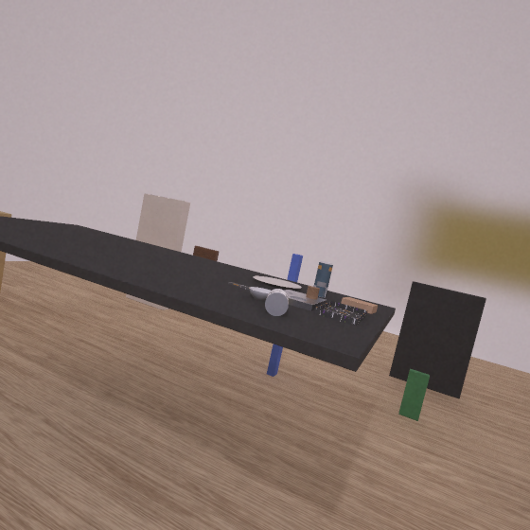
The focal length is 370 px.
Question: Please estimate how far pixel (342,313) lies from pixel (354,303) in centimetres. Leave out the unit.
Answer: 17

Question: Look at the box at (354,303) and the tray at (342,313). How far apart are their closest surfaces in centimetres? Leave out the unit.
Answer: 7

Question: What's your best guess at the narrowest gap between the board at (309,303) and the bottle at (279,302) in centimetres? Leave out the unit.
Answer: 8

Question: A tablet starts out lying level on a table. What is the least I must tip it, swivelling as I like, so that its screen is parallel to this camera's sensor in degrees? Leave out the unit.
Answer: 85

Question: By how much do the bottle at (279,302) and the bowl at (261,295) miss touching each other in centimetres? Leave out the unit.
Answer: 3

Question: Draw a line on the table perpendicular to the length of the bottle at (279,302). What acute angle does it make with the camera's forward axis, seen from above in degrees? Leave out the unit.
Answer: 86

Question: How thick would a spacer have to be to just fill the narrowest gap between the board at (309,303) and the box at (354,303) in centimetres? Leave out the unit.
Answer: 10

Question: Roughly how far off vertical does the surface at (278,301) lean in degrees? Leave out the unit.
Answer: 0

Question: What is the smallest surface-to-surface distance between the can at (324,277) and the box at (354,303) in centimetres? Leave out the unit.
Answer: 8

